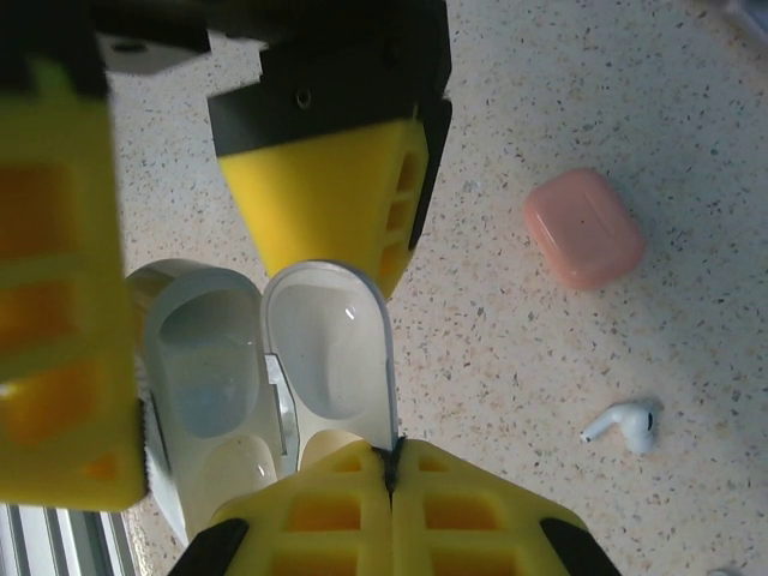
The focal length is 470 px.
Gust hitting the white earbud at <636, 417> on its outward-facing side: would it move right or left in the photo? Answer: left
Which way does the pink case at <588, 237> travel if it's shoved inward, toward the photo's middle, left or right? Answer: left
